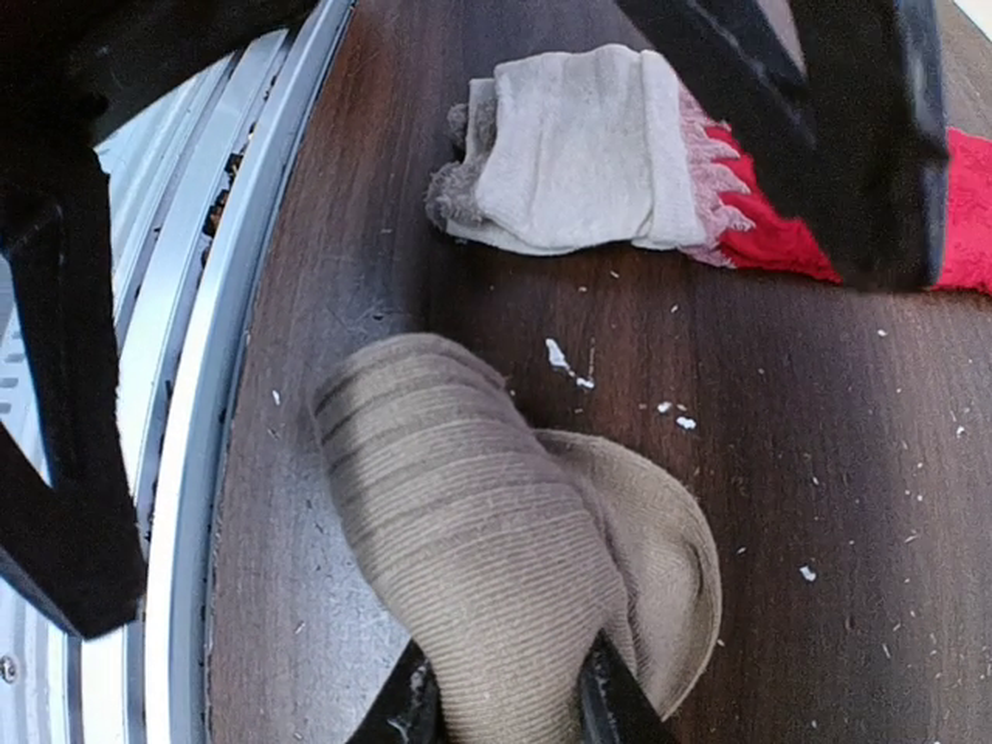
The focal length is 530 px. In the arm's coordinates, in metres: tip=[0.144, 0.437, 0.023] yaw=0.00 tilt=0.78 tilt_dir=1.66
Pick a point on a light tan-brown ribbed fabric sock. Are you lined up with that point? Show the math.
Light tan-brown ribbed fabric sock: pixel (512, 541)
Going straight down, the gripper lands at: (511, 650)
Error right in the image ≈ 0.003 m
Error up in the image ≈ 0.021 m
Image right, in the arm's axes = (cos(yaw), sin(yaw)) = (cos(0.00), sin(0.00)) = (1.000, 0.000)
Image up, in the arm's axes = (-sin(yaw), cos(yaw)) = (0.000, 1.000)
Move = error right × image right + error up × image up = 0.003 × (1.000, 0.000) + 0.021 × (0.000, 1.000) = (0.003, 0.021) m
Goal = tip + move = (0.144, 0.437) + (0.003, 0.021) = (0.147, 0.458) m
Distance to move = √(0.003² + 0.021²) = 0.021 m
Lined up (within 0.02 m)? 0.021 ≥ 0.02, so no
